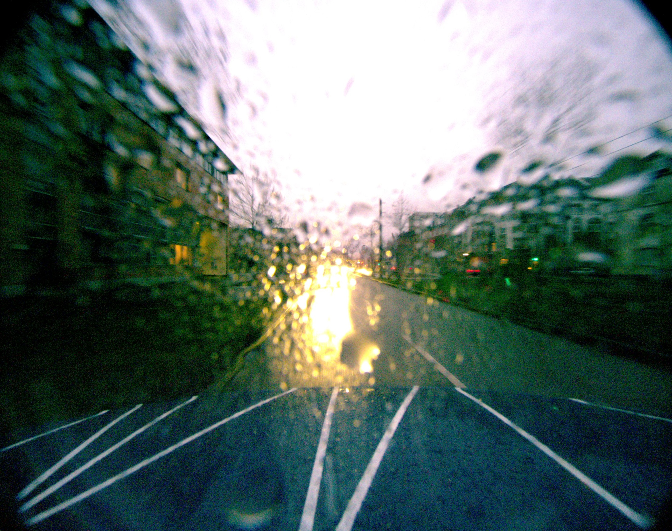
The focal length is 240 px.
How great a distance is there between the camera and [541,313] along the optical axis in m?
6.47

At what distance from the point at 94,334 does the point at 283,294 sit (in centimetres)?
880

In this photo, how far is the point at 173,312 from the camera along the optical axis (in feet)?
25.6

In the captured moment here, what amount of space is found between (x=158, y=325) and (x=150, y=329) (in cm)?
54

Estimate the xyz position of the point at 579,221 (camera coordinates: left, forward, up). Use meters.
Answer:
(-48.55, 47.25, 9.33)

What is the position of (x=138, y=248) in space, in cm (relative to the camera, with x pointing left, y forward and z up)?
(1309, 1554, 128)

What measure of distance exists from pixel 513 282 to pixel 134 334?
985 inches

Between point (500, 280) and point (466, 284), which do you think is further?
point (500, 280)

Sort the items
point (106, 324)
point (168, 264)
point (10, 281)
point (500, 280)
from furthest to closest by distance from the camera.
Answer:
point (500, 280) → point (168, 264) → point (10, 281) → point (106, 324)

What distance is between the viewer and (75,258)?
1156 centimetres

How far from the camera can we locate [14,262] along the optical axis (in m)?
9.30

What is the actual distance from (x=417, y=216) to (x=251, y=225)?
13259 millimetres

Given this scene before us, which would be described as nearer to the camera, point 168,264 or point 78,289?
point 78,289

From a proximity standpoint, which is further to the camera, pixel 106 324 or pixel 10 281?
pixel 10 281

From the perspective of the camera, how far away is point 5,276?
906 centimetres

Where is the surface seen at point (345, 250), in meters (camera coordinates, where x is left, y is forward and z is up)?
(-2.17, 58.86, 4.50)

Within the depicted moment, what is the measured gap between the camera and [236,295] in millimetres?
13140

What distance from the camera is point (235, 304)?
31.6ft

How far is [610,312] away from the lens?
25.7ft

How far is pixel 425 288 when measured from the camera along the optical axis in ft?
50.2

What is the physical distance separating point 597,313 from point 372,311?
275 inches

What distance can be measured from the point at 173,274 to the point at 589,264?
69.9 meters

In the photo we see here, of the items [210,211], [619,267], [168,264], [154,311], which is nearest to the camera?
[154,311]
